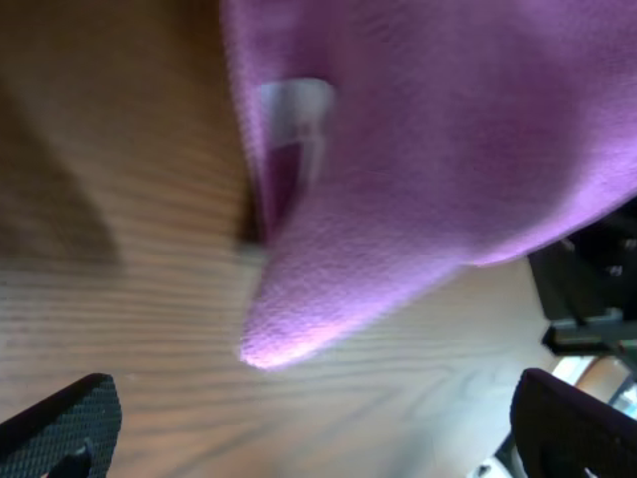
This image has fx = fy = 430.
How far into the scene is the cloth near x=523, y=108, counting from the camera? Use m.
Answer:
about 0.091 metres
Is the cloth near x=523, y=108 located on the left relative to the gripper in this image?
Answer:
nope
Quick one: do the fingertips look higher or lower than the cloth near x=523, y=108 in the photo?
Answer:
lower
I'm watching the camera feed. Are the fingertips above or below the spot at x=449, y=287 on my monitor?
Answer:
below
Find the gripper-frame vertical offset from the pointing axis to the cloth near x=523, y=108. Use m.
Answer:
0.057 metres up
